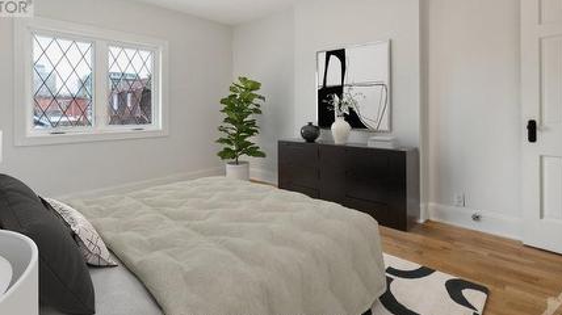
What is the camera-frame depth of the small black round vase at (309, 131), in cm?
378.7
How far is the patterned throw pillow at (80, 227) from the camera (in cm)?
119.0
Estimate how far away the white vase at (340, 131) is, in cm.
354.9
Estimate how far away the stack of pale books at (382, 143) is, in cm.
320.3
